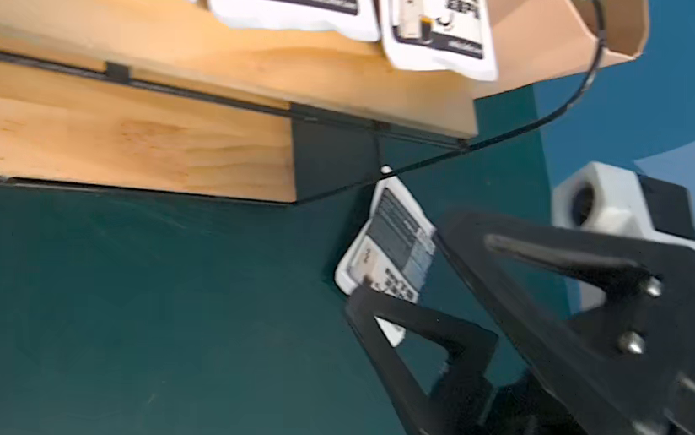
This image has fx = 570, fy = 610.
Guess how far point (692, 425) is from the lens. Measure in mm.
Roughly 196 millimetres.

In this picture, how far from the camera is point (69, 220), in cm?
Somewhere near 31.8 centimetres.

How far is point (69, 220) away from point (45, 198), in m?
0.019 metres or so.

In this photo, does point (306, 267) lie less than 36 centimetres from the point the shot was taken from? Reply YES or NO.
NO

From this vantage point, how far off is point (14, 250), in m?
It's 0.293 metres away.

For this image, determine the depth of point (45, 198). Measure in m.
Close to 0.308 metres.

